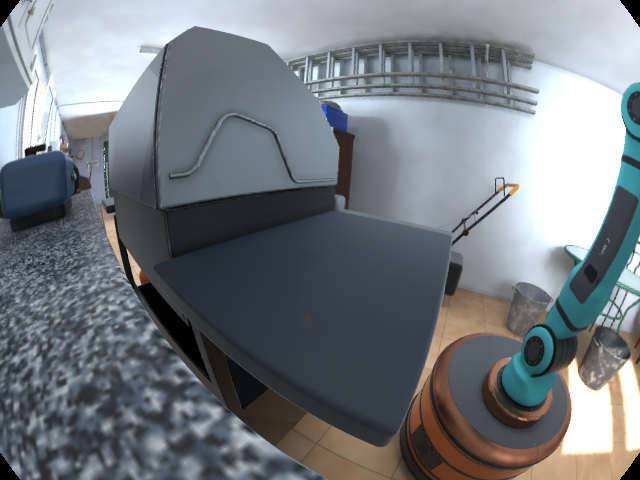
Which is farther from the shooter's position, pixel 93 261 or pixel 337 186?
pixel 337 186

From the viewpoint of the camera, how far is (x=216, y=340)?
6.45 inches

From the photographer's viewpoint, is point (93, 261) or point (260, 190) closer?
point (93, 261)

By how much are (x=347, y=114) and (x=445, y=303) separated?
1.903m

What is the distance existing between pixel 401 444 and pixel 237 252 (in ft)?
2.995

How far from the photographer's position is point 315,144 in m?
0.469

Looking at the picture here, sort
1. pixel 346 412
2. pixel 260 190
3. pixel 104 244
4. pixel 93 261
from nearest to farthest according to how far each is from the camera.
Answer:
1. pixel 346 412
2. pixel 93 261
3. pixel 104 244
4. pixel 260 190

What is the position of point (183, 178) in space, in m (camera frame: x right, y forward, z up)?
(-0.175, 0.254, 0.079)

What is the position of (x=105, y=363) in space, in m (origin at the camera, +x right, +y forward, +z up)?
(-0.103, 0.065, -0.059)

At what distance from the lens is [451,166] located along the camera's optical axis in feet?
5.701

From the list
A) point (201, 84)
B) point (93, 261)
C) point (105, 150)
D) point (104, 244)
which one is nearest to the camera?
point (93, 261)

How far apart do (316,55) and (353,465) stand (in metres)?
3.142

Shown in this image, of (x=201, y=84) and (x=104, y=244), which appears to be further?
(x=201, y=84)

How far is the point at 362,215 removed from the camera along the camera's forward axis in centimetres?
56.4

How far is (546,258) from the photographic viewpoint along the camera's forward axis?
1370 millimetres

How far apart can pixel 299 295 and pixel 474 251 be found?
2.128 m

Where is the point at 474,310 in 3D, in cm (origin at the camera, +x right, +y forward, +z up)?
(128.5, 156.7, -58.7)

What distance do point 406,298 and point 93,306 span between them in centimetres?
26.5

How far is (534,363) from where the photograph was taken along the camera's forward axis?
333 mm

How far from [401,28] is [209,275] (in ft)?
7.431

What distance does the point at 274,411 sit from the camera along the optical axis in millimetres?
505

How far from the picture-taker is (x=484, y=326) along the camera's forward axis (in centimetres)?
136.0

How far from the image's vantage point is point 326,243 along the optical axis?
35.3 centimetres
